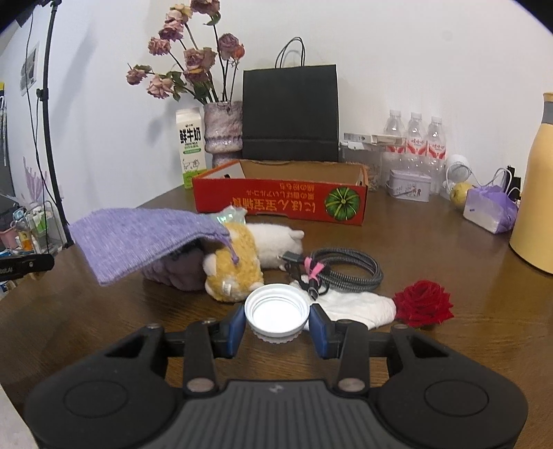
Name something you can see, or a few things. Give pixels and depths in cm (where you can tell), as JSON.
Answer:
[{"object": "table", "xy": [449, 249], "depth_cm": 34.4}, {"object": "yellow plush toy", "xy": [235, 269], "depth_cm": 22.9}, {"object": "white plastic bottle cap", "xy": [277, 311], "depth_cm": 14.2}, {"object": "coiled cable", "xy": [346, 269]}, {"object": "purple cloth pouch", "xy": [145, 238], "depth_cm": 18.2}, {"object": "open red cardboard box", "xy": [280, 204], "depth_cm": 44.5}]

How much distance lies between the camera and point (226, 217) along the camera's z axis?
0.322 m

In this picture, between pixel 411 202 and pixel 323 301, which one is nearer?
pixel 323 301

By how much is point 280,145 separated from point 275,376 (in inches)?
22.74

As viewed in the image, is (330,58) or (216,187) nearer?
(216,187)

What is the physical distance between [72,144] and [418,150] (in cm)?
157.4

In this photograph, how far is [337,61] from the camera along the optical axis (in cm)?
57.1

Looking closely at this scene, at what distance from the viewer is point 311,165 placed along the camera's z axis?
0.613m

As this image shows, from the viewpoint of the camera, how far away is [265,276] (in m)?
0.294

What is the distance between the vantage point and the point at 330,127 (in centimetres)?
56.6

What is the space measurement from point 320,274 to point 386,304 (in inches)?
2.85

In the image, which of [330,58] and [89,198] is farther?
[89,198]

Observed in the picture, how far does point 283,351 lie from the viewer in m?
0.199

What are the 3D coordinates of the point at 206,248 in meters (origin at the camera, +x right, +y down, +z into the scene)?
(-0.070, -0.001, 0.247)

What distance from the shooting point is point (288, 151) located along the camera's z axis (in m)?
0.626

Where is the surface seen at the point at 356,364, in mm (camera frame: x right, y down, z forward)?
(23, 33, 66)

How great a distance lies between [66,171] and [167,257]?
1.458 meters

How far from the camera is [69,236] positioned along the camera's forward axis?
0.697 m
